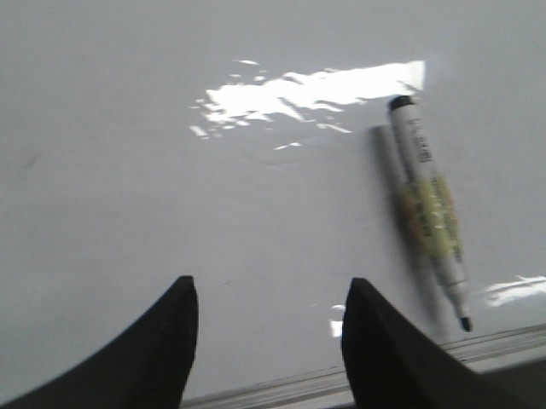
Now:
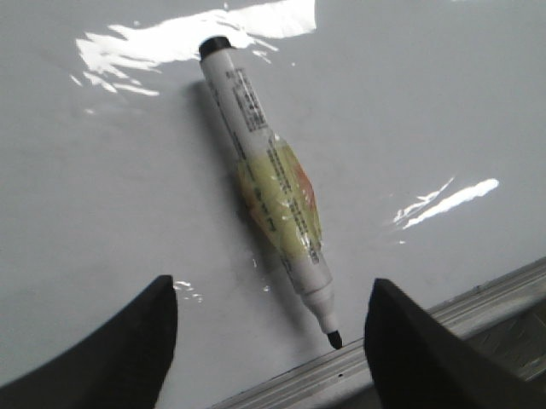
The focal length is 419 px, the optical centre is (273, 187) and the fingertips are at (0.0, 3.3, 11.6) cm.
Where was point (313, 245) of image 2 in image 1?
[458, 250]
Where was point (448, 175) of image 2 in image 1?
out of view
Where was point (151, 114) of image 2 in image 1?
[346, 147]
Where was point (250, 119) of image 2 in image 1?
[420, 154]
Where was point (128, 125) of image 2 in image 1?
[330, 152]
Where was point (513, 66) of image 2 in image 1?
out of view
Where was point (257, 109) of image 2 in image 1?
[426, 147]
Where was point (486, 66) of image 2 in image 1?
out of view
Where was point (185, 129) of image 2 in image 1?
[367, 158]
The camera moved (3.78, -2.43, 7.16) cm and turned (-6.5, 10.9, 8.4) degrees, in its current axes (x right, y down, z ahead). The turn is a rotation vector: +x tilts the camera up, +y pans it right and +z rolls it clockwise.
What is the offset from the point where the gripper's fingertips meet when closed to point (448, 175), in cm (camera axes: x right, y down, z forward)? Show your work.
In image 1: out of view, so can't triangulate
Estimated depth ≈ 20.5 cm
Right of the camera = (x - centre x) × depth / focal length = (448 - 273) × 20.5 / 419 = 8.6 cm
Down from the camera = (y - centre y) × depth / focal length = (175 - 187) × 20.5 / 419 = -0.6 cm
Offset = (right, down, depth) - fingertips = (8.6, -0.6, 20.5) - (0.0, 3.3, 11.6) = (8.6, -3.9, 8.9) cm
Would the fingertips close on that exact spot? no
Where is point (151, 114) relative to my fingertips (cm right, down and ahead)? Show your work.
In image 1: (346, 147)
Lens distortion: small
Without the rotation = (346, 147) rotated by (6.5, -10.9, -8.4) degrees = (256, 95)
Disparity in x = 256 - 151 = 105 px
Pixels from centre = 256 - 273 = -17 px
Depth = (focal length × move right - pixels from centre × move ahead) / disparity = (419 × 3.78 - (-17) × 7.16) / 105 = (1583.82 - (-121.72)) / 105 = 1705.54 / 105 = 16.2 cm
Right of the camera = (x - centre x) × depth / focal length = (151 - 273) × 16.2 / 419 = -4.7 cm
Down from the camera = (y - centre y) × depth / focal length = (114 - 187) × 16.2 / 419 = -2.8 cm
Offset = (right, down, depth) - fingertips = (-4.7, -2.8, 16.2) - (0.0, 3.3, 11.6) = (-4.7, -6.1, 4.6) cm
Would the fingertips close on that exact spot? no
